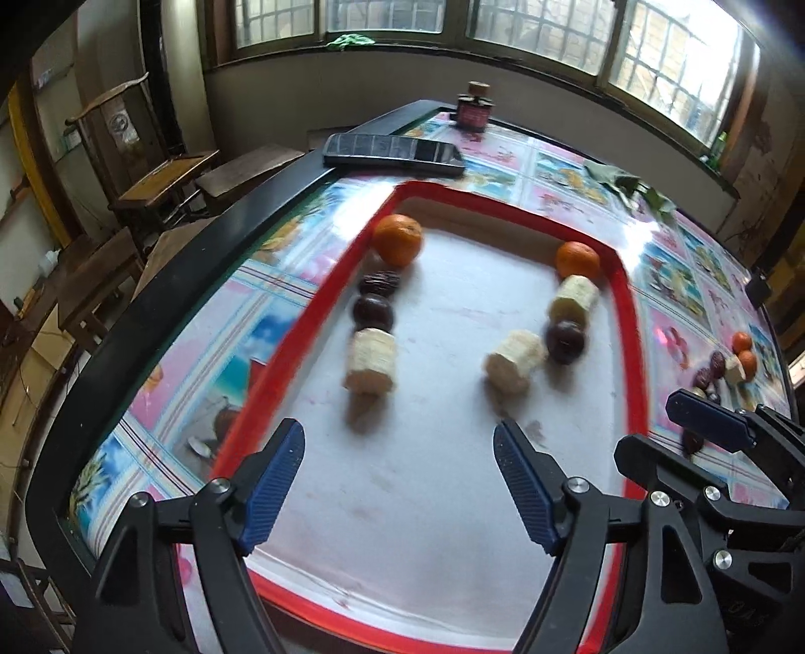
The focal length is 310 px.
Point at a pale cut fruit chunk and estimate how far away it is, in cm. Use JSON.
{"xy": [509, 366], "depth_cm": 15.3}
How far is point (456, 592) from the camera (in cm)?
11.0
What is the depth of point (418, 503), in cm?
13.5
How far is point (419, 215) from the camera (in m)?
0.251
